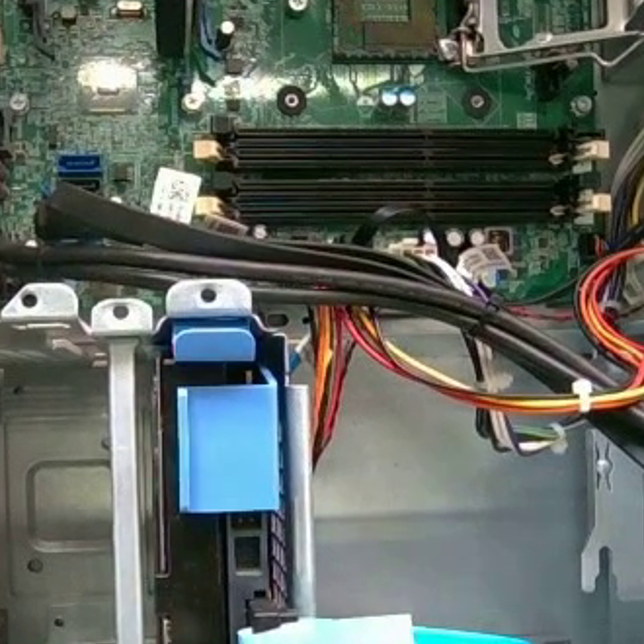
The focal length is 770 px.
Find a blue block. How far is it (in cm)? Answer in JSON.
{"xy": [229, 424], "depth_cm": 15.9}
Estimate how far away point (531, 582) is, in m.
0.327
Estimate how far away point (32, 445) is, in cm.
30.8
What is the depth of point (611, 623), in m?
0.312
